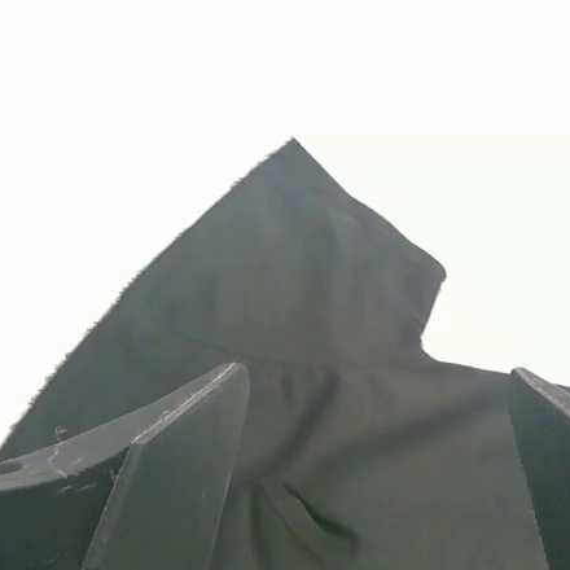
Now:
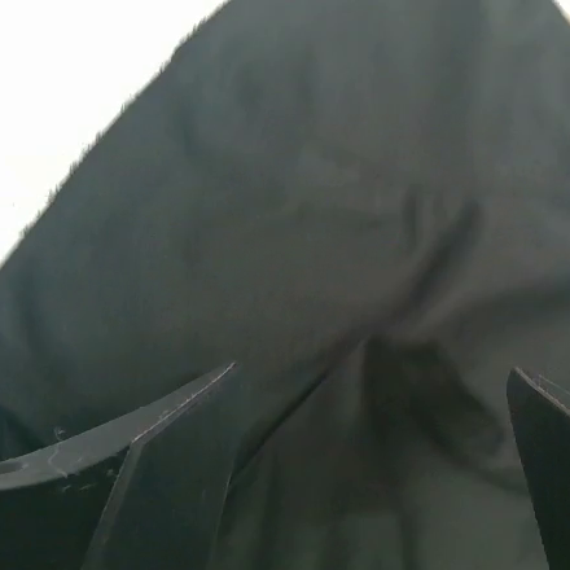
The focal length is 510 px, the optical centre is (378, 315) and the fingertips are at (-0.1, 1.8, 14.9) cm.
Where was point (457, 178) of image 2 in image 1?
[321, 356]
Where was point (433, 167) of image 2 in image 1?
[303, 350]
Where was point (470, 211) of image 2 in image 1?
[331, 380]
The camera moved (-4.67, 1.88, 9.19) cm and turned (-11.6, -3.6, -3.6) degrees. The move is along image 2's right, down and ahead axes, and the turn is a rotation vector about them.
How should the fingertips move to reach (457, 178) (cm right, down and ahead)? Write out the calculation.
In image 1: (321, 356)
Lens distortion: small
With the camera's turn undone = (321, 356) rotated by (11.6, 3.6, 3.6) degrees = (354, 250)
Parallax in x = 354 - 457 = -103 px
Pixels from centre = 354 - 378 = -24 px
Depth = (focal length · move right - pixels from centre · move ahead) / parallax = (510 · (-4.67) - (-24) · 9.19) / (-103) = (-2381.7 - (-220.56)) / (-103) = -2161.14 / (-103) = 21.0 cm
Right of the camera = (x - centre x) · depth / focal length = (457 - 378) · 21.0 / 510 = 3.3 cm
Down from the camera = (y - centre y) · depth / focal length = (178 - 315) · 21.0 / 510 = -5.6 cm
From the fingertips = (right, down, depth) - fingertips = (3.3, -5.6, 21.0) - (-0.1, 1.8, 14.9) = (3.4, -7.4, 6.1) cm
Would closing now pinch that exact spot? no
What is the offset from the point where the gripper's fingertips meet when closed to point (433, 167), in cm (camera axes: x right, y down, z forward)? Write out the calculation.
In image 1: (303, 350)
Lens distortion: small
With the camera's turn undone = (303, 350) rotated by (11.6, 3.6, 3.6) degrees = (336, 243)
Parallax in x = 336 - 433 = -97 px
Pixels from centre = 336 - 378 = -42 px
Depth = (focal length · move right - pixels from centre · move ahead) / parallax = (510 · (-4.67) - (-42) · 9.19) / (-97) = (-2381.7 - (-385.98)) / (-97) = -1995.72 / (-97) = 20.6 cm
Right of the camera = (x - centre x) · depth / focal length = (433 - 378) · 20.6 / 510 = 2.2 cm
Down from the camera = (y - centre y) · depth / focal length = (167 - 315) · 20.6 / 510 = -6.0 cm
From the fingertips = (right, down, depth) - fingertips = (2.2, -6.0, 20.6) - (-0.1, 1.8, 14.9) = (2.3, -7.8, 5.7) cm
Would closing now pinch that exact spot? no
